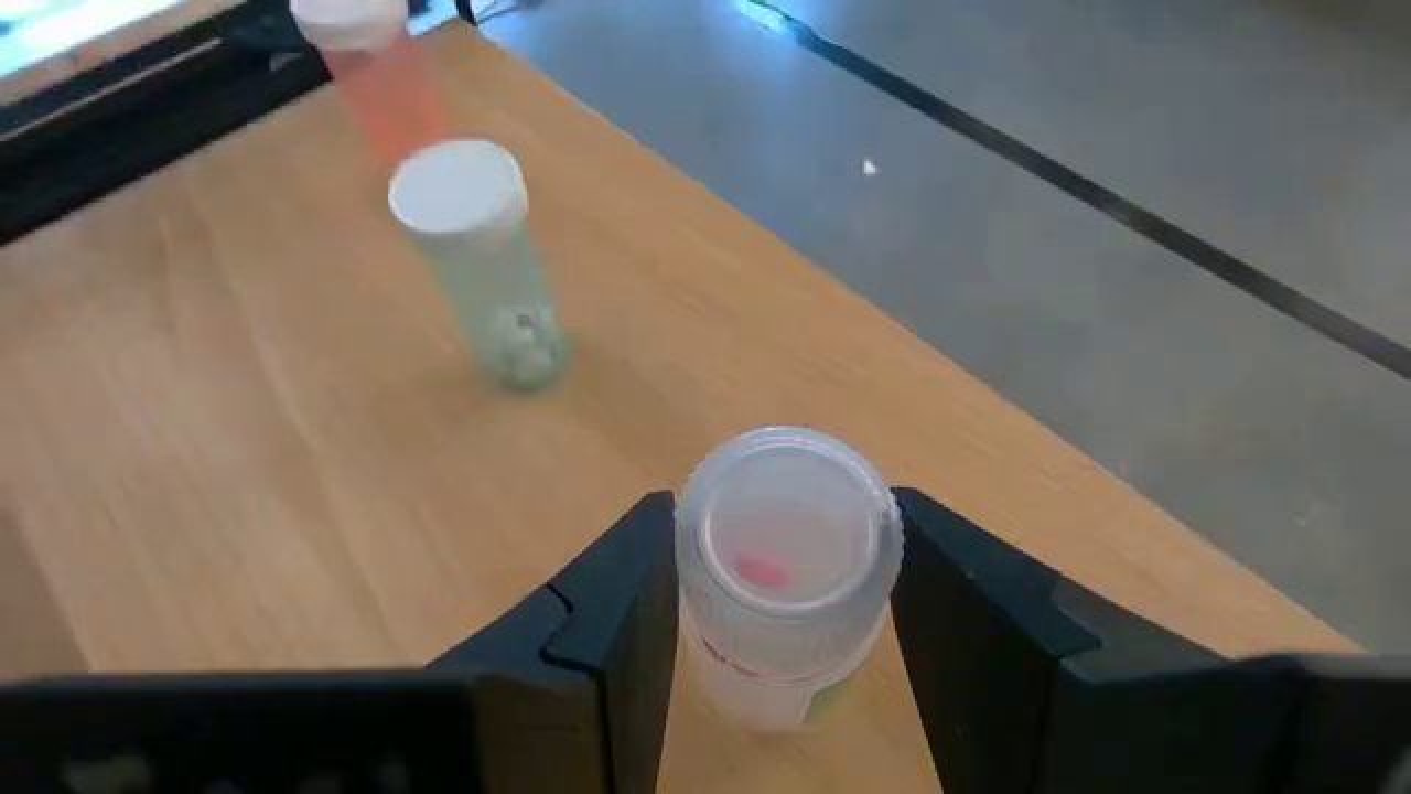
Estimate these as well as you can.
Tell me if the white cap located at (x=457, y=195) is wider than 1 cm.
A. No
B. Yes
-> B
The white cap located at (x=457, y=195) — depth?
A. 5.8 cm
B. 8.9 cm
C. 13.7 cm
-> C
